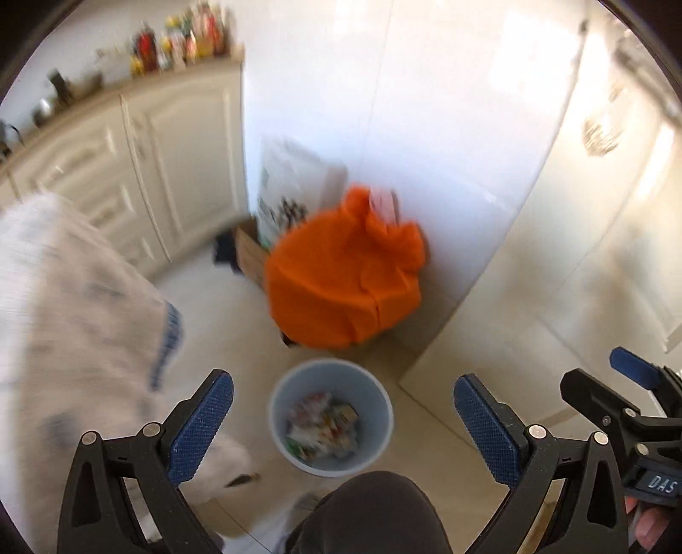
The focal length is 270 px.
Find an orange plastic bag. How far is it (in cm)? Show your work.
Position in the image: (342, 281)
Endpoints: (278, 324), (416, 224)
Span in pixels = sqrt((416 - 278)**2 + (324 - 224)**2) = 170 px
Physical span ~ 36.8 cm
Depth = focal length * physical span / span in pixels = 270 * 36.8 / 170 = 58.4 cm
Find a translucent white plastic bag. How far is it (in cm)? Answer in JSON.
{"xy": [299, 185], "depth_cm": 61.3}
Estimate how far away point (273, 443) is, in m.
0.645
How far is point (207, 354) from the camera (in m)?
0.774
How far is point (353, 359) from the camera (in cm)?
81.8
